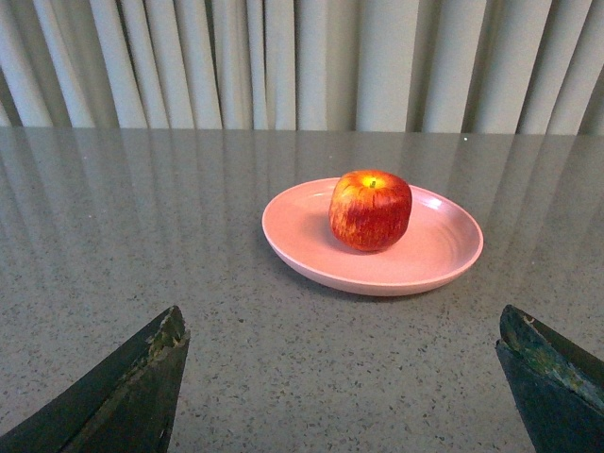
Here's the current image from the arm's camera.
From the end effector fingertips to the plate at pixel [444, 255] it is 256 millimetres.
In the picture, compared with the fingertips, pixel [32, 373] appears lower.
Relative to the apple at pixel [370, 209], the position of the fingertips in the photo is lower.
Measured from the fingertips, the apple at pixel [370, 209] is 206 millimetres away.
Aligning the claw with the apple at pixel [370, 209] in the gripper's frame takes 46 millimetres right and 65 millimetres down.
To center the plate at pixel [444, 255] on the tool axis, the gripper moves 116 millimetres right and 114 millimetres down.
